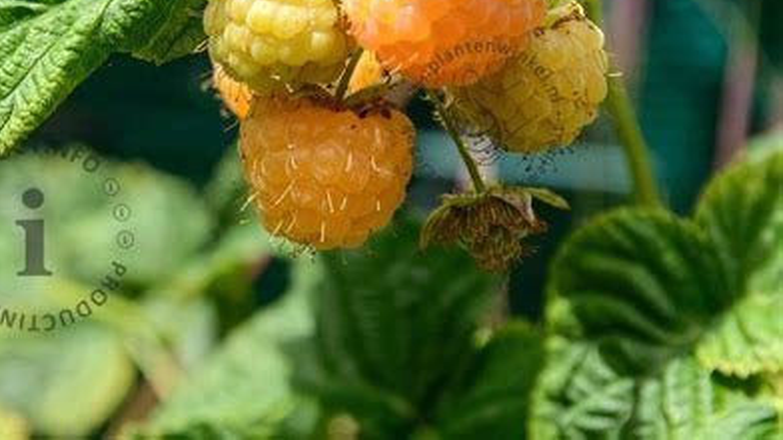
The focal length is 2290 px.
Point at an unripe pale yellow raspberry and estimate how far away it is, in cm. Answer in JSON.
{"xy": [540, 89], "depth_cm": 24.1}
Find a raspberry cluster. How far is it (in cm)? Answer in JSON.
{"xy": [380, 41], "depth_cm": 23.1}
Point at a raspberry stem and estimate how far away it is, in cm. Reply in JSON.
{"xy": [592, 9], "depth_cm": 27.3}
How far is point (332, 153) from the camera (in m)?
0.242
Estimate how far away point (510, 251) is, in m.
0.252
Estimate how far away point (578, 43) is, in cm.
24.6
